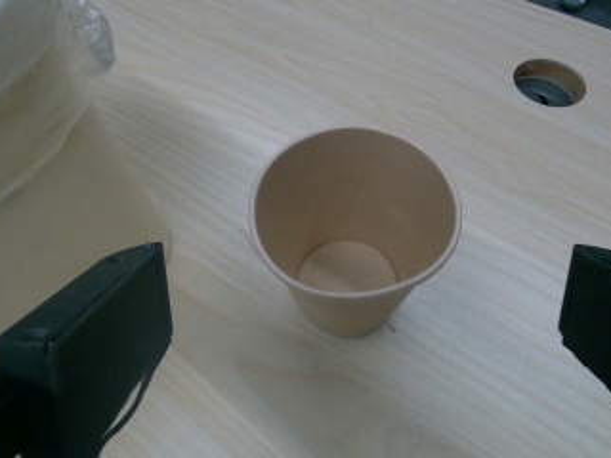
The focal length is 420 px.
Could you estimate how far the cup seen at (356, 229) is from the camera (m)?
Maybe 0.221 m.
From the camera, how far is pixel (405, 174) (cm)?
17.3 cm from the camera.
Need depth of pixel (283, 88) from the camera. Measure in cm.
Roughly 29.5 cm.
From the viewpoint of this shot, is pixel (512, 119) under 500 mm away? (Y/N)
Y
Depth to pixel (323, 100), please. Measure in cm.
28.7 cm or so.
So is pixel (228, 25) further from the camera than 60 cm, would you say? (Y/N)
N
